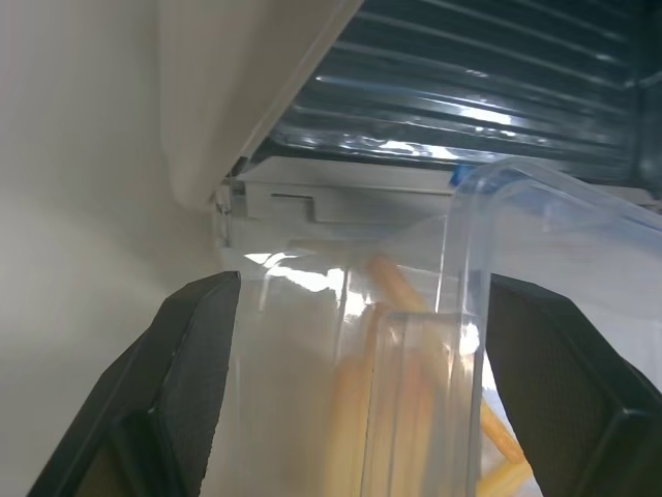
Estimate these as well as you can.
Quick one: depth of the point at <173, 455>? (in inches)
It's roughly 2.4 inches from the lens.
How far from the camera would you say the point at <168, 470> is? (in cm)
6.0 centimeters.
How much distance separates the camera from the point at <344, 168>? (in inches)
5.7 inches, roughly.
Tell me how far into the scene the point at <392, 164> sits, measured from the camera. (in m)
Close to 0.150 meters.
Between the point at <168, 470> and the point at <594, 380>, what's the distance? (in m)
Straight line: 0.066 meters.
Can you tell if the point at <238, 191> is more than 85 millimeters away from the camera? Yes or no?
Yes.
